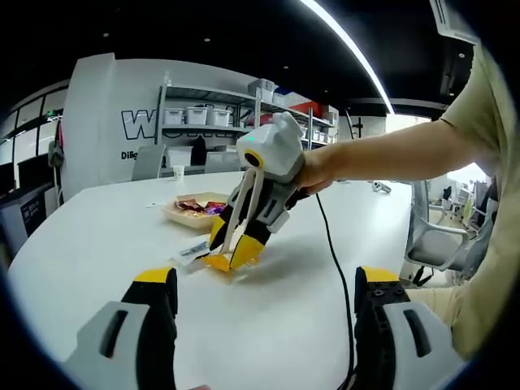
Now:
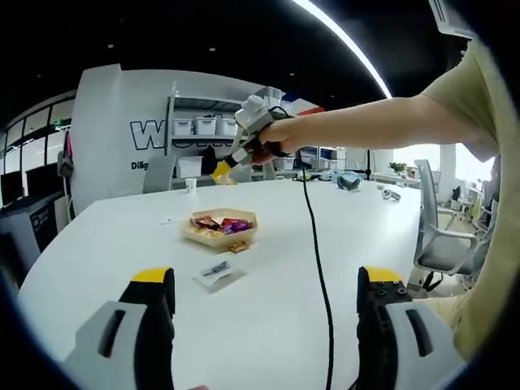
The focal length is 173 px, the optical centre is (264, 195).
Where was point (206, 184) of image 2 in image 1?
[195, 173]
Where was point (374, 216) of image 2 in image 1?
[364, 206]
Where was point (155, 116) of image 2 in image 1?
[146, 106]
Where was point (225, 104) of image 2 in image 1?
[217, 94]
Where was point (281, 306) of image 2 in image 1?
[262, 289]
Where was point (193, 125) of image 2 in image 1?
[184, 115]
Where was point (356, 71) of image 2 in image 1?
[351, 68]
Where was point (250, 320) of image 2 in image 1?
[228, 303]
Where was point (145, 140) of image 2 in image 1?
[136, 129]
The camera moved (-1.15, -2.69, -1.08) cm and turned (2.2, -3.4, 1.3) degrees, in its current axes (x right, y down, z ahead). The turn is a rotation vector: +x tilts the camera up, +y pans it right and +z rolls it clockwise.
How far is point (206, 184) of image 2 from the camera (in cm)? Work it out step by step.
In image 1: (195, 173)
Lens distortion: small
With the camera's turn undone = (195, 173) rotated by (-2.2, 3.4, -1.3) degrees = (206, 182)
Shift in y = 182 − 184 = -2 px, too small to triangulate
Estimated depth ≈ 229.2 cm
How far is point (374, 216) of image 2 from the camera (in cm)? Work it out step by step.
In image 1: (364, 206)
Lens distortion: too large to triangulate
Estimated depth ≈ 55.6 cm
